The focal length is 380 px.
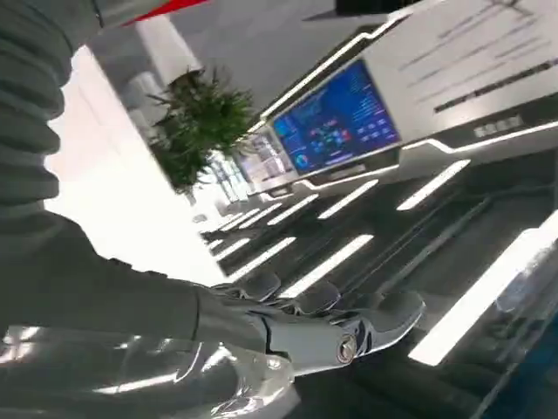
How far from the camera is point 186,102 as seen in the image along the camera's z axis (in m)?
2.470

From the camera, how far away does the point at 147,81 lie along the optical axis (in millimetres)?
3184

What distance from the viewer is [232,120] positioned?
2.566 metres

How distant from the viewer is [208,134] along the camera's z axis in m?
2.515

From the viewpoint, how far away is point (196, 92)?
2.476 meters
